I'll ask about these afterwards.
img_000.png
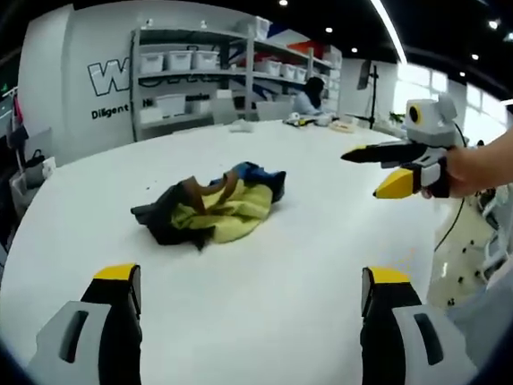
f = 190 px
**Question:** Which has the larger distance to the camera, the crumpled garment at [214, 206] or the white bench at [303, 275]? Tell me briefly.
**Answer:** The crumpled garment, by depth.

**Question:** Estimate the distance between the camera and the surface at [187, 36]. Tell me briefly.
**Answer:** Close to 166cm.

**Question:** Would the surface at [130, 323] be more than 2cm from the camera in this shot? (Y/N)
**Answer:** Y

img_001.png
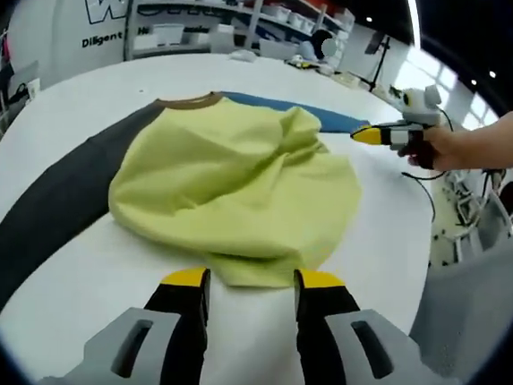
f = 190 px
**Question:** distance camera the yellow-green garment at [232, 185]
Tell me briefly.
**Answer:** Close to 17cm.

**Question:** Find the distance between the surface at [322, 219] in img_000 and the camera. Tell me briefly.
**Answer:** 35cm, roughly.

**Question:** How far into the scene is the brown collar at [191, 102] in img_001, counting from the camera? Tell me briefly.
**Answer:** 29cm.

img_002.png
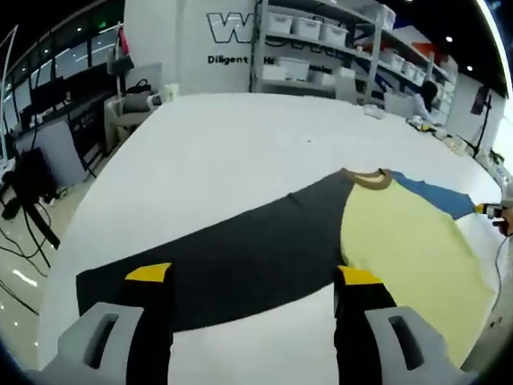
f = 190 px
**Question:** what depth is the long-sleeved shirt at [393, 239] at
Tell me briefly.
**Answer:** Looks like 22cm.

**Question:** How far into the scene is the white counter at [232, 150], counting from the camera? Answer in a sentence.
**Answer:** I'd say 39cm.

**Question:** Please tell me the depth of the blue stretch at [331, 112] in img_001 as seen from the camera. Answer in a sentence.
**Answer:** It's roughly 44cm from the lens.

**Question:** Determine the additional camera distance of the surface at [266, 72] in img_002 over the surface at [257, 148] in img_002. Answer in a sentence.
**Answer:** It's 133cm deeper.

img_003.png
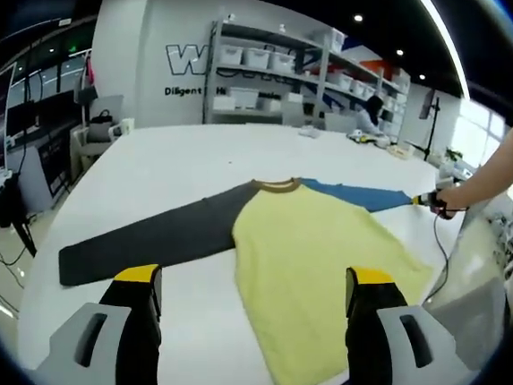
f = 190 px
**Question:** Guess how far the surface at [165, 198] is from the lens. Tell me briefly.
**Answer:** Estimated at 38cm.

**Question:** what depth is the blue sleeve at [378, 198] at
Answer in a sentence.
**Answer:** That's 50cm.

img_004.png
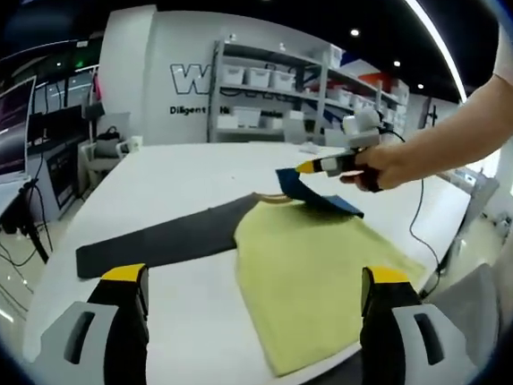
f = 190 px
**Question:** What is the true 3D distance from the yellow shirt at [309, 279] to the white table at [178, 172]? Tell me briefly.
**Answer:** Straight line: 56cm.

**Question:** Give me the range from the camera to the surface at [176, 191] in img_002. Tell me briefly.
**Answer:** 28cm or so.

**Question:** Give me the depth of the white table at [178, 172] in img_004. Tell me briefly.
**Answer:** Roughly 64cm.

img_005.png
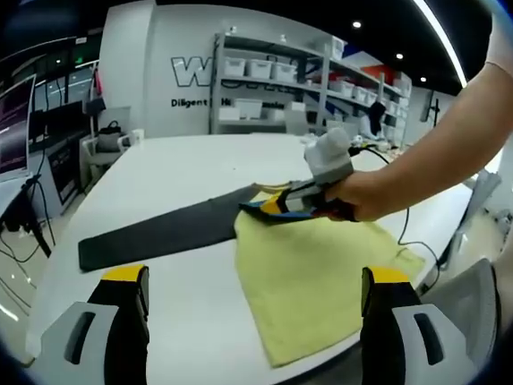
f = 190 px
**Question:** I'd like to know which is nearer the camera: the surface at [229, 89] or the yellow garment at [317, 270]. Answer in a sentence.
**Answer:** The yellow garment at [317, 270] is in front.

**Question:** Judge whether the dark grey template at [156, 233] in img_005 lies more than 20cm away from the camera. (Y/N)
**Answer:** Y

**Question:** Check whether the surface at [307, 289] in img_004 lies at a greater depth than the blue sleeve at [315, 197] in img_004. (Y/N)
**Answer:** N

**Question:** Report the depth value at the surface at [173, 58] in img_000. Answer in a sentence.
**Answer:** Its depth is about 154cm.

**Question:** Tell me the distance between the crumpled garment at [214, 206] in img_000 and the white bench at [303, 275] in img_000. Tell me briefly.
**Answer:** About 18cm.

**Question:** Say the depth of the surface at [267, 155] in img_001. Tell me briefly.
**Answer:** 20cm, roughly.

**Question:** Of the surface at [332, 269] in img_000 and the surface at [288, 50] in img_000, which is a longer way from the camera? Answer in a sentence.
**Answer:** That's the surface at [288, 50] in img_000.

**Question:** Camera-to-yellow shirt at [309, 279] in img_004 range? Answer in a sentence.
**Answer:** It's 28cm away.

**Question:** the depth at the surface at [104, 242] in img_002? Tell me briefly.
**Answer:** 19cm.

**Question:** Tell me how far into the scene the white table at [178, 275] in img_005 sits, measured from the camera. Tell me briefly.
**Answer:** Roughly 25cm from the viewpoint.

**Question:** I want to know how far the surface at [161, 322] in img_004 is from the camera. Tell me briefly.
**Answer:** About 18cm.

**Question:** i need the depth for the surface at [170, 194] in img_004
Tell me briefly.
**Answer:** Depth: 49cm.

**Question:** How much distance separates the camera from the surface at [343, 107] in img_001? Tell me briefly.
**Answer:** Close to 55cm.

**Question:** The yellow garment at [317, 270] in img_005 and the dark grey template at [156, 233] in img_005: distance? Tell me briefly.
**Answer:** Estimated: 30cm.

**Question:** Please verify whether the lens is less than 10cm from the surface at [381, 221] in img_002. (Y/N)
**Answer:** N

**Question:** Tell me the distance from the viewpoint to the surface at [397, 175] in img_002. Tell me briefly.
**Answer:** 35cm.

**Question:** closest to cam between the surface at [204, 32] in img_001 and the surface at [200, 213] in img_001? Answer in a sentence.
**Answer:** Pretty sure it's the surface at [200, 213] in img_001.

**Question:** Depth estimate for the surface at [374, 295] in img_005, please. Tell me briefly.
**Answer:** Maybe 7cm.

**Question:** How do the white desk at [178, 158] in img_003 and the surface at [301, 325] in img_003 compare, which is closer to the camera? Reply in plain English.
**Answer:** The surface at [301, 325] in img_003, by the look of it.

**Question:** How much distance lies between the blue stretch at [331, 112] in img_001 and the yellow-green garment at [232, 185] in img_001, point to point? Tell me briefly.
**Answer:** About 40cm.

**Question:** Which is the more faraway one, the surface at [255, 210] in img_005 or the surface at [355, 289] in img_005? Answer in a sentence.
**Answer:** I'd go with the surface at [255, 210] in img_005.

